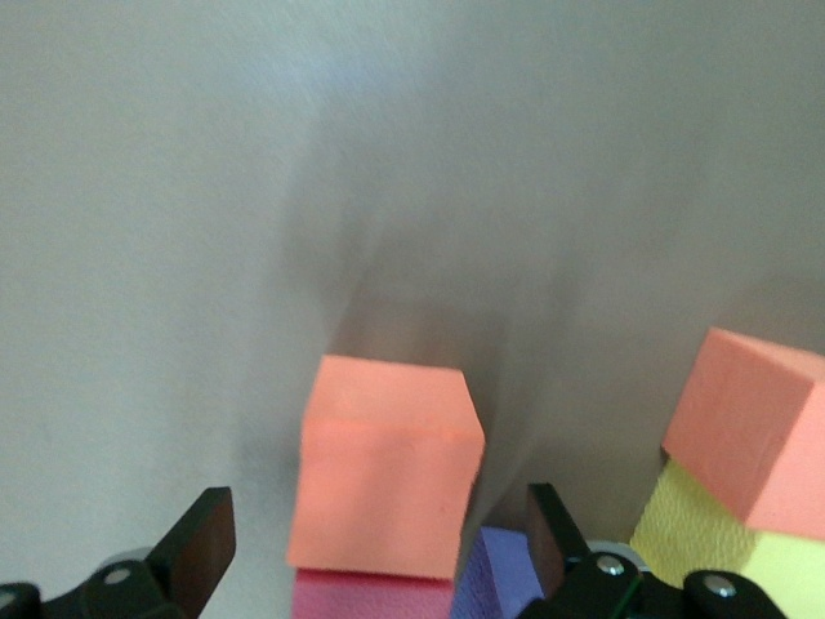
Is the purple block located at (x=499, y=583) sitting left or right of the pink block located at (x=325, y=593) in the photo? right
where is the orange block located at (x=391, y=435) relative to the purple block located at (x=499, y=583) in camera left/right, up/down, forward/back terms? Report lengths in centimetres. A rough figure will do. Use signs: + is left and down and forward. [+4, -8, -6]
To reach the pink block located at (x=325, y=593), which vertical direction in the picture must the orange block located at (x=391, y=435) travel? down
